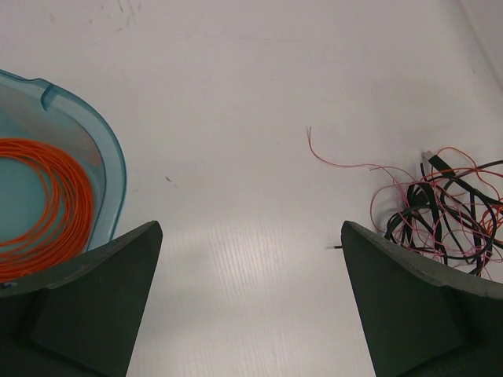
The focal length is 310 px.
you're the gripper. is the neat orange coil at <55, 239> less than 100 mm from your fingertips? No.
